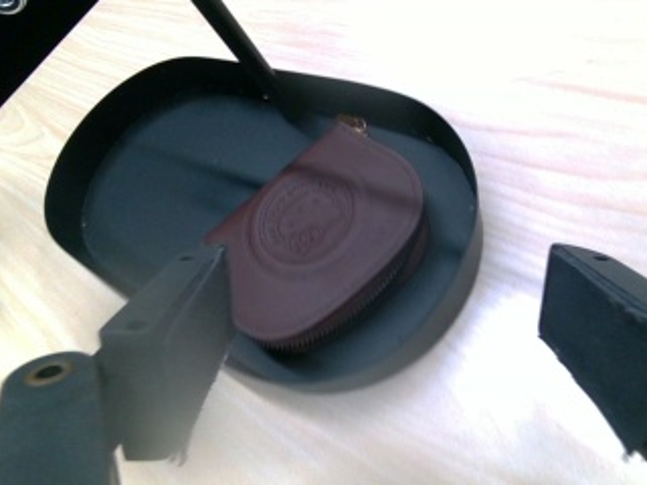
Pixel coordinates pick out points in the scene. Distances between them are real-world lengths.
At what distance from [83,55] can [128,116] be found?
16.5 centimetres

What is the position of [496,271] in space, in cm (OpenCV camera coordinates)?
(7.5, 1.3, 18.8)

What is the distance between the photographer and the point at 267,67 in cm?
25.0

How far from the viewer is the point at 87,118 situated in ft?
1.06

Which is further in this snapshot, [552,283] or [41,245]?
[41,245]

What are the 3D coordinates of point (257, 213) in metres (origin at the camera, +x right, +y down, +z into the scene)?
(-0.032, -0.014, 0.217)

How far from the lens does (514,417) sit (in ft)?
0.53

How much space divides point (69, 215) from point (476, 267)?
27.3 cm

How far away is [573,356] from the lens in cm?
8.7

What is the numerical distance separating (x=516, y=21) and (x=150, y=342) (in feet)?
0.87

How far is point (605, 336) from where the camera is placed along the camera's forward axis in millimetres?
76

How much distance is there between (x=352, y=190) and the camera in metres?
0.20

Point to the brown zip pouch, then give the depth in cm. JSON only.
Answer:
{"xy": [324, 237], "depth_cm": 19.5}

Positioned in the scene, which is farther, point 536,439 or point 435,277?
point 435,277

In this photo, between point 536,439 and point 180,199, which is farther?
point 180,199

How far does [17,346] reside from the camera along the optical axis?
0.29 metres

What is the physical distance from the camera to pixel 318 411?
7.58 inches

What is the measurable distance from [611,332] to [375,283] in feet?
0.37
